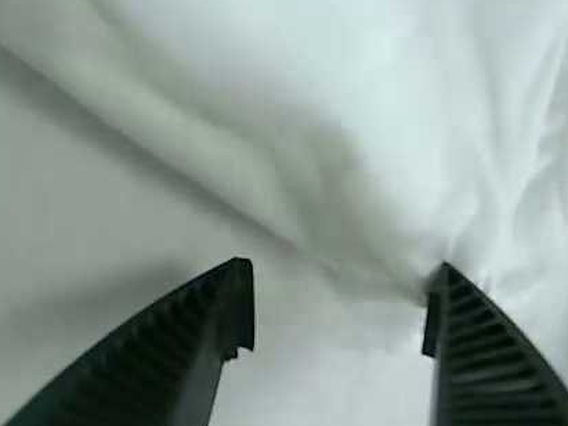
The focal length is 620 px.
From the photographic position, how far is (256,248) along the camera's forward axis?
135mm

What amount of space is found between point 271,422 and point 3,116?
0.085 m

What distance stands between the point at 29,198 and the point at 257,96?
0.051 meters

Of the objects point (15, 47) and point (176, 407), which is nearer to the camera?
point (176, 407)

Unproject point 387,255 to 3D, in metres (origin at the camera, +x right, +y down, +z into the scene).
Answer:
(0.022, 0.009, 0.135)

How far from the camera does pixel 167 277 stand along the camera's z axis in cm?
13.2

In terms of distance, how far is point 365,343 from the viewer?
140 millimetres

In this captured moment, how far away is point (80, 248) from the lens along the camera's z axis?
0.424ft

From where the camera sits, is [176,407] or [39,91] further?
[39,91]

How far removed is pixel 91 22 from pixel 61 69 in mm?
12

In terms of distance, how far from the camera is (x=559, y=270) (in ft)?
0.483

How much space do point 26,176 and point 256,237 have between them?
4.9 centimetres

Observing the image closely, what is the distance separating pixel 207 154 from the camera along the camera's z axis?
0.131 meters

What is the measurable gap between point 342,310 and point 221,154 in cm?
4.3

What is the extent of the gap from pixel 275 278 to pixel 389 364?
32 mm

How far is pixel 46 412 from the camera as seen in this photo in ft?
0.285

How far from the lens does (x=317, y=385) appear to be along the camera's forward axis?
0.453 feet

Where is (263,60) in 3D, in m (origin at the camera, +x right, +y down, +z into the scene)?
(-0.004, -0.032, 0.131)

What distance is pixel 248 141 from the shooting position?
13.2cm

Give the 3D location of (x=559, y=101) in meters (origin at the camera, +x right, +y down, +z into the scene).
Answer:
(0.065, -0.026, 0.146)
